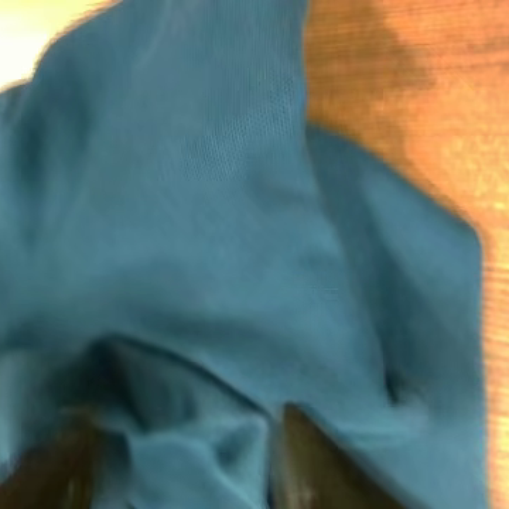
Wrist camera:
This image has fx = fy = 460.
(1) Sideways distance, fingertips to the blue fabric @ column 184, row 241?
Solution: Left by 6 millimeters
(2) distance camera the blue fabric
Solution: 192 millimeters
